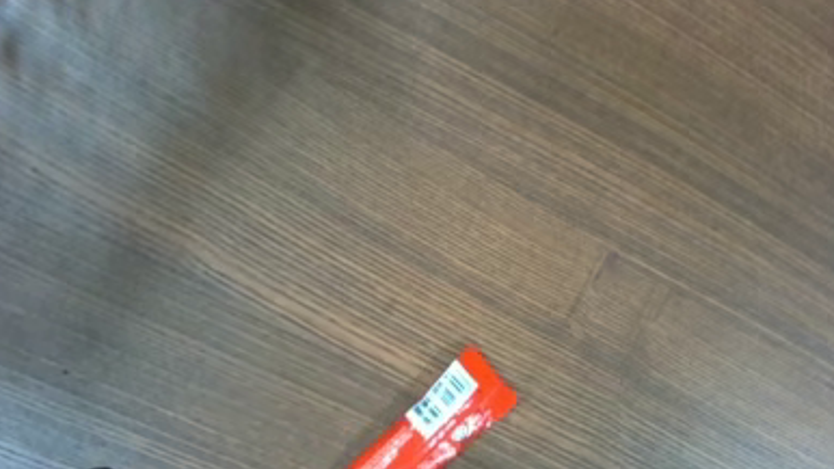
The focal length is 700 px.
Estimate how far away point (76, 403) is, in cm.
28.4
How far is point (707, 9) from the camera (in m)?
0.343
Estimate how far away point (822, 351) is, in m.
0.359
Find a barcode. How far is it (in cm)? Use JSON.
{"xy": [454, 385], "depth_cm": 31.1}
